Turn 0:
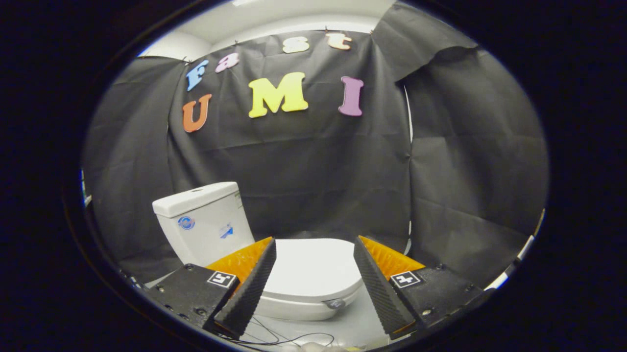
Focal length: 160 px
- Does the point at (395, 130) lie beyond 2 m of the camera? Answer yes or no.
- No.
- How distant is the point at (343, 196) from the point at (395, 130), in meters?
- Roughly 0.642 m.
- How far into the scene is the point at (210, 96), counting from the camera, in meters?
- Roughly 0.872 m.
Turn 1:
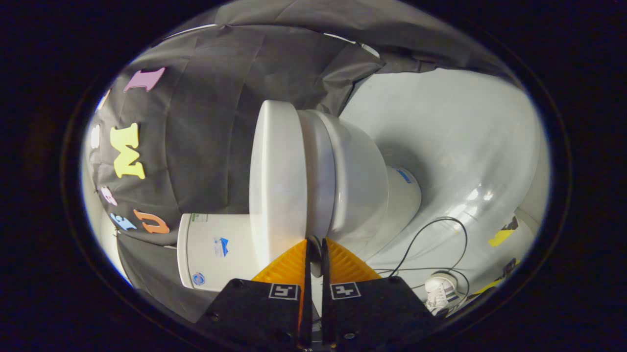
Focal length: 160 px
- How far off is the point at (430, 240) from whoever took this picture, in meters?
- Roughly 0.372 m.
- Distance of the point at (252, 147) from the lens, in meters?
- Roughly 0.917 m.
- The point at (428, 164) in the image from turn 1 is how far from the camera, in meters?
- Roughly 0.444 m.
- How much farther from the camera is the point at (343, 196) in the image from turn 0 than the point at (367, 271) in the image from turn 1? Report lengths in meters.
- 1.061 m.
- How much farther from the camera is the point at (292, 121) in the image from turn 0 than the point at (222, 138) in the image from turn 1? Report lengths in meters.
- 0.166 m.
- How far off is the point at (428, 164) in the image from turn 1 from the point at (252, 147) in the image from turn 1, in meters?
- Roughly 0.940 m.
